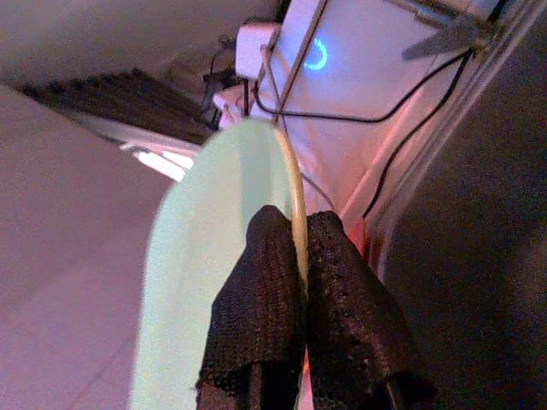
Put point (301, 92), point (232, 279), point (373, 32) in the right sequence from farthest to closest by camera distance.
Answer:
1. point (301, 92)
2. point (373, 32)
3. point (232, 279)

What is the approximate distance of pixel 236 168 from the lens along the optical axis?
0.550 feet

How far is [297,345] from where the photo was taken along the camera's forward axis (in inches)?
2.39

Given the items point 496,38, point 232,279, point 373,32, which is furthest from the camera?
point 373,32

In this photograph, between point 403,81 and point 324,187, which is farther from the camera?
point 324,187

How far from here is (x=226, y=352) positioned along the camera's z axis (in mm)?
58

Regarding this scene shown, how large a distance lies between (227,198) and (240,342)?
0.402 feet

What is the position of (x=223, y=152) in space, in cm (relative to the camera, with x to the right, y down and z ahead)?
(-2.6, -2.4, 17.5)

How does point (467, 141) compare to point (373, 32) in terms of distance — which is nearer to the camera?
point (467, 141)

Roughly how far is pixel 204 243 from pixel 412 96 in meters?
0.382

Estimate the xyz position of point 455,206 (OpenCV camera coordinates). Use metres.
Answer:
(0.207, 0.008, 0.391)

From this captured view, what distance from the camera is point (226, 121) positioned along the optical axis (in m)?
0.601

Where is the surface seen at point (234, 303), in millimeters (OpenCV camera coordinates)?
(-7, 20, 65)

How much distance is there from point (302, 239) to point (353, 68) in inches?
17.55

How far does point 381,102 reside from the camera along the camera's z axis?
0.479 meters

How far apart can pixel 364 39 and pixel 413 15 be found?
0.062m

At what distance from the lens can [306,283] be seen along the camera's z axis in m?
0.074

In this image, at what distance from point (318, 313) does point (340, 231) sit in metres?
0.023

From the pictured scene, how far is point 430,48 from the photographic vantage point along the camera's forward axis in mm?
363

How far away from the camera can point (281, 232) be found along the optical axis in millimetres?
80

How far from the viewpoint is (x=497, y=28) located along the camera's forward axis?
0.366 m

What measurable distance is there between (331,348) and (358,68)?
46.9 cm
